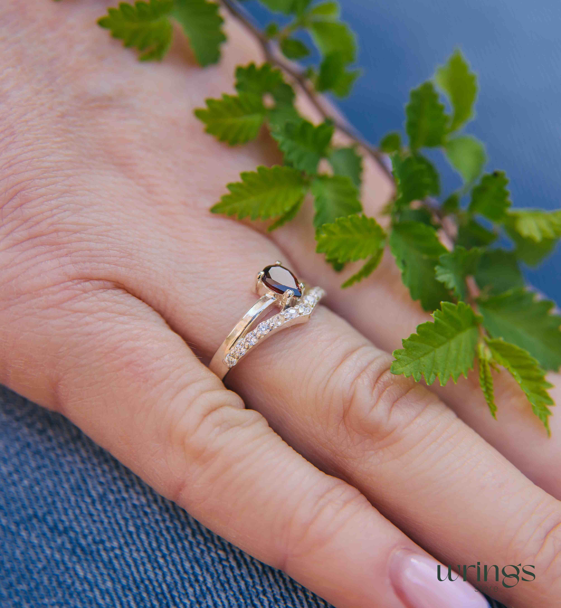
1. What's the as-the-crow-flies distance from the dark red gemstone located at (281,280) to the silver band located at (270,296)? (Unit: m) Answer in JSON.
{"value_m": 0.003}
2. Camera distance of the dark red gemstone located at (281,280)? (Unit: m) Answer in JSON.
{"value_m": 0.099}
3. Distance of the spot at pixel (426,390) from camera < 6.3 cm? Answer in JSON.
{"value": false}
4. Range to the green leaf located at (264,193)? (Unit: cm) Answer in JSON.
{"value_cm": 10.1}
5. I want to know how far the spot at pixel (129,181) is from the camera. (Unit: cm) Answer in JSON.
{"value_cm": 10.5}
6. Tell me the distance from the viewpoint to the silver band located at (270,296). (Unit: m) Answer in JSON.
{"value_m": 0.098}
